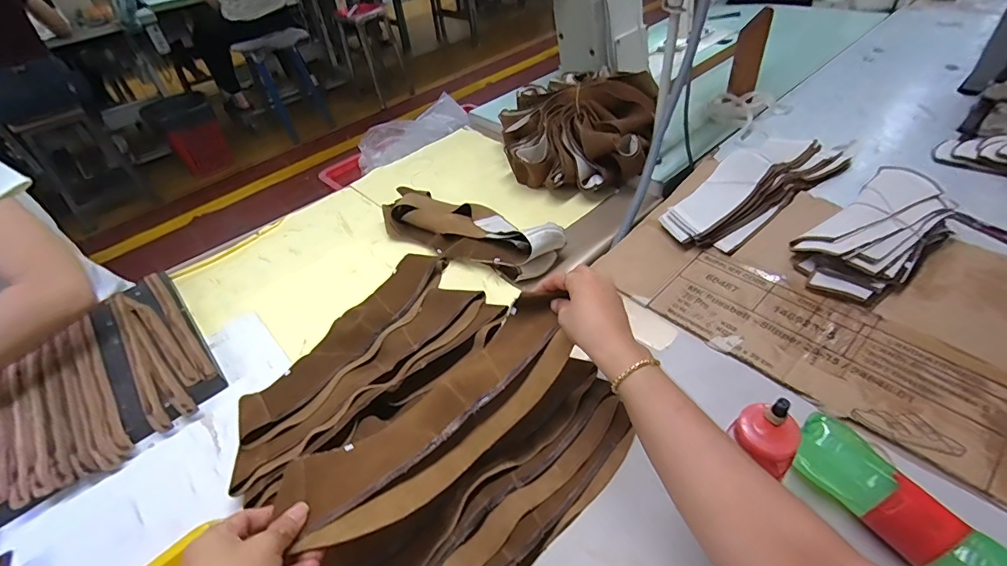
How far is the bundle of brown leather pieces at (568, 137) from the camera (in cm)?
89.7
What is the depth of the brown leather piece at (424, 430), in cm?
44.7
